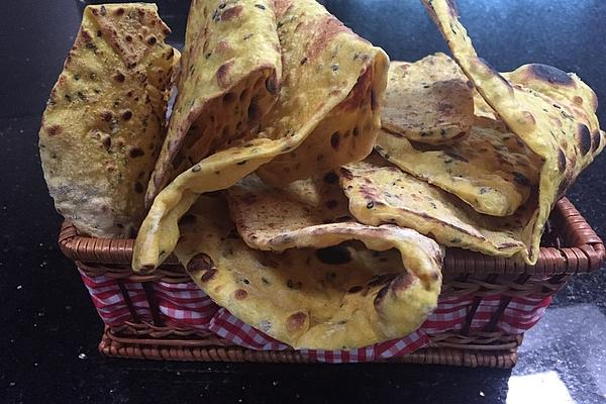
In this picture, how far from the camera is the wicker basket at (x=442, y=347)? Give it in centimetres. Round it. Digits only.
56

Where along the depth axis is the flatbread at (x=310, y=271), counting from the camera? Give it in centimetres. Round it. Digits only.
51

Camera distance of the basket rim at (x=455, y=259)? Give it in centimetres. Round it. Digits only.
49

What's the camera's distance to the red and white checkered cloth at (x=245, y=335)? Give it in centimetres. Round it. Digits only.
54

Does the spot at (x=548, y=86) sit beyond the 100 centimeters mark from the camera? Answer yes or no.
No.

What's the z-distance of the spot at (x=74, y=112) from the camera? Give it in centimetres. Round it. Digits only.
51

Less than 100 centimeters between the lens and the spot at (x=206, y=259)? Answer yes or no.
Yes.

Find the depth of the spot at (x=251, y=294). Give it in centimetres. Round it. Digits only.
49

